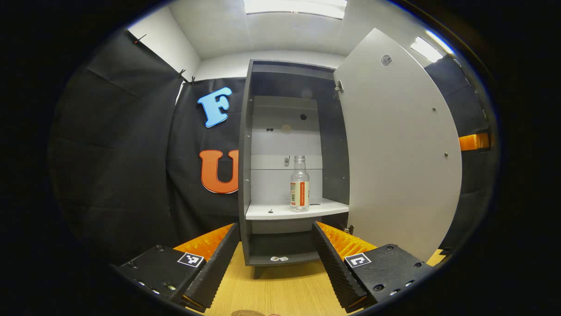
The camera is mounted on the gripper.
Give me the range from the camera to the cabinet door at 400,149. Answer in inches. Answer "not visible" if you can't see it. 9.4
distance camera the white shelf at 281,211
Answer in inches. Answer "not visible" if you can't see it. 16.9
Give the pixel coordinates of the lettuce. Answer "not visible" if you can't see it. not visible
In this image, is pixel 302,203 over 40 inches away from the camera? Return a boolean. False
